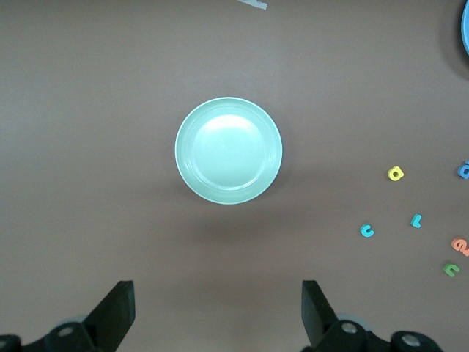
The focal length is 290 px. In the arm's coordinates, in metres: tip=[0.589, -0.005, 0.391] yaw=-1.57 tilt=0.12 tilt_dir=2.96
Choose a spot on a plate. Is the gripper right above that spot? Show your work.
Plate: pixel (229, 141)
Going straight down, the gripper lands at: (235, 169)
Error right in the image ≈ -0.012 m
Error up in the image ≈ 0.054 m
Image right, in the arm's axes = (cos(yaw), sin(yaw)) = (cos(-1.57), sin(-1.57)) = (0.001, -1.000)
Image up, in the arm's axes = (-sin(yaw), cos(yaw)) = (1.000, 0.001)
Move = error right × image right + error up × image up = -0.012 × (0.001, -1.000) + 0.054 × (1.000, 0.001) = (0.054, 0.012) m
Target = tip + move = (0.589, -0.005) + (0.054, 0.012) = (0.643, 0.007) m
Distance to move = √(0.054² + 0.012²) = 0.055 m
Lined up (within 0.02 m)? 0.055 ≥ 0.02, so no
